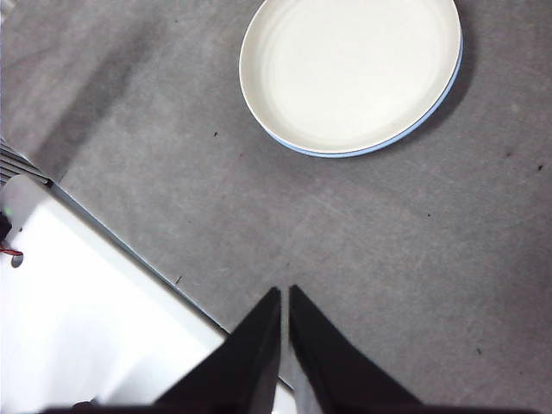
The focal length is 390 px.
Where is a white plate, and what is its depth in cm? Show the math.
Location: (349, 71)
Endpoints: (239, 78), (454, 78)
Size in pixels = 454 − 239 = 215 px
Actual size ≈ 19.6 cm
Distance = focal length × actual size ÷ size in pixels = 390 × 19.6 ÷ 215 = 35.6 cm
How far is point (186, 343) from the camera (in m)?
0.360
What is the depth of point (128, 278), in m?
0.403
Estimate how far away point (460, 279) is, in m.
0.300
